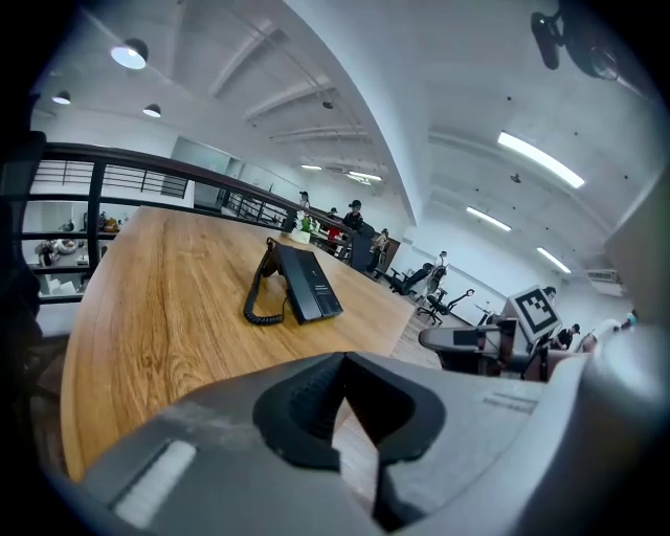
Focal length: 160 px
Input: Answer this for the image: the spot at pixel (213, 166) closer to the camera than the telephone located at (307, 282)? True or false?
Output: False
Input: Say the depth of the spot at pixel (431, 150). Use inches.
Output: 107.4
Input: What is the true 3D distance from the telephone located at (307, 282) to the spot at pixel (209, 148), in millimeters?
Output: 6828
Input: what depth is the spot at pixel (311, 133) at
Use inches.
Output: 157.4
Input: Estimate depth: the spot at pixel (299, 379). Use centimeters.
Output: 6.9
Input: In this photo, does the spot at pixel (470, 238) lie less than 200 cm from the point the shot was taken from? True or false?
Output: False
